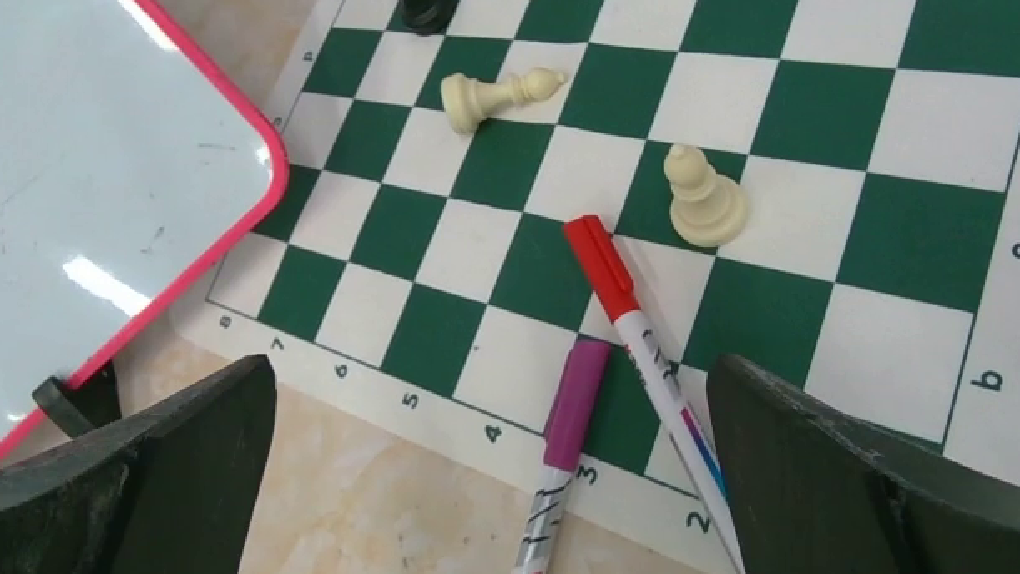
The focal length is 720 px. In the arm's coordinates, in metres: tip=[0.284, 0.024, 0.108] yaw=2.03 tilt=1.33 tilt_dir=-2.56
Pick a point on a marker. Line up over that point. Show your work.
Marker: at (576, 391)
Spot straight below the gripper: (632, 448)
Error right in the picture ≈ -0.014 m
Error up in the picture ≈ 0.018 m
Picture right, in the arm's axes = (cos(yaw), sin(yaw)) = (cos(2.03), sin(2.03)) = (-0.443, 0.896)
Picture up, in the arm's axes = (-sin(yaw), cos(yaw)) = (-0.896, -0.443)
Move = error right × picture right + error up × picture up = -0.014 × (-0.443, 0.896) + 0.018 × (-0.896, -0.443) = (-0.010, -0.021) m
Goal = tip + move = (0.284, 0.024) + (-0.010, -0.021) = (0.274, 0.003) m
Distance to move = √((-0.010)² + (-0.021)²) = 0.023 m
Already lined up (within 0.02 m)? 0.023 ≥ 0.02, so no
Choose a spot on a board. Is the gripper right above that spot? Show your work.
Board: at (852, 24)
Spot straight below the gripper: (632, 448)
Error right in the picture ≈ 0.088 m
Error up in the picture ≈ 0.131 m
Picture right, in the arm's axes = (cos(yaw), sin(yaw)) = (cos(2.03), sin(2.03)) = (-0.443, 0.896)
Picture up, in the arm's axes = (-sin(yaw), cos(yaw)) = (-0.896, -0.443)
Move = error right × picture right + error up × picture up = 0.088 × (-0.443, 0.896) + 0.131 × (-0.896, -0.443) = (-0.156, 0.021) m
Goal = tip + move = (0.284, 0.024) + (-0.156, 0.021) = (0.128, 0.045) m
Distance to move = √((-0.156)² + 0.021²) = 0.157 m
Lined up (within 0.02 m)? 0.157 ≥ 0.02, so no
